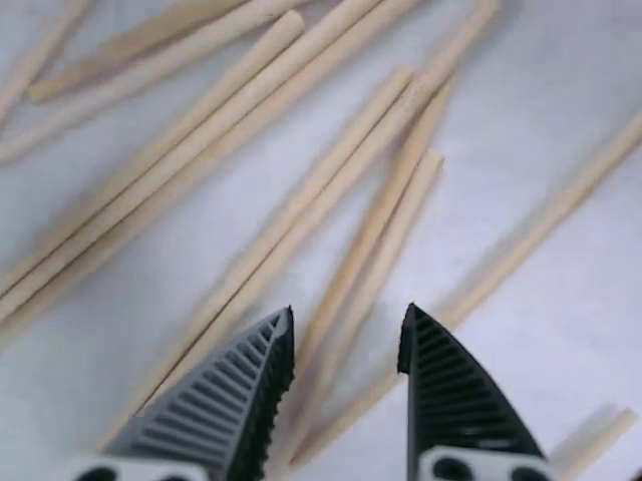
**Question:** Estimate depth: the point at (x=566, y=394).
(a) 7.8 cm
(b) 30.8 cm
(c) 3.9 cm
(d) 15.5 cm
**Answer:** d

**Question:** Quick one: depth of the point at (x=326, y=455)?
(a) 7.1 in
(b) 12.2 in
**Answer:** a

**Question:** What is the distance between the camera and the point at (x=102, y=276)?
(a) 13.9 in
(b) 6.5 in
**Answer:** b

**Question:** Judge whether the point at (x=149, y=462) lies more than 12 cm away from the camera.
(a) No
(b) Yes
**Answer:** a

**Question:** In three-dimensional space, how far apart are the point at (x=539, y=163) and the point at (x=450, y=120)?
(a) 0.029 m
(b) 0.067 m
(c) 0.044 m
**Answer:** a

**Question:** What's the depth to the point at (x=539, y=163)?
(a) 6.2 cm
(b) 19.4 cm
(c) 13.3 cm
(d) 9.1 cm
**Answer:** c

